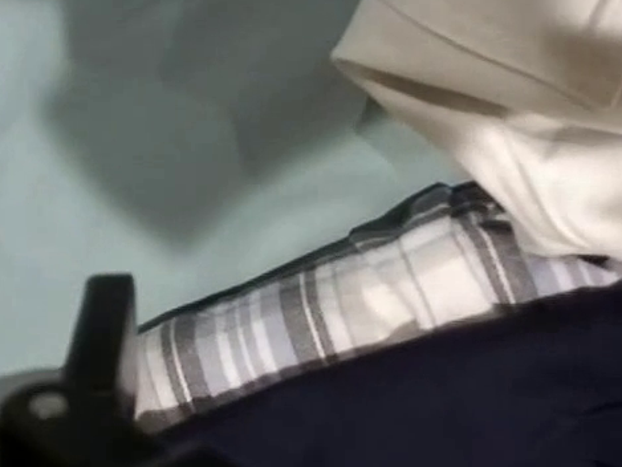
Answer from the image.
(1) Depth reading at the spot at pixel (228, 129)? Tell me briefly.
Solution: 34.4 centimeters.
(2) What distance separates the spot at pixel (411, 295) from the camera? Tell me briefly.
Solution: 33.3 centimeters.
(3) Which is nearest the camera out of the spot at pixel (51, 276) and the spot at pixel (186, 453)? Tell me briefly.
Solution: I'd say the spot at pixel (186, 453).
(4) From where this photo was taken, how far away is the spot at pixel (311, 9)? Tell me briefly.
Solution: Close to 32.9 centimeters.
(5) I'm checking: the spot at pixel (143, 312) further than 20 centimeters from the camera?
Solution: yes
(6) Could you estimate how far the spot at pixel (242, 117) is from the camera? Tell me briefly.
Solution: Around 34.2 centimeters.
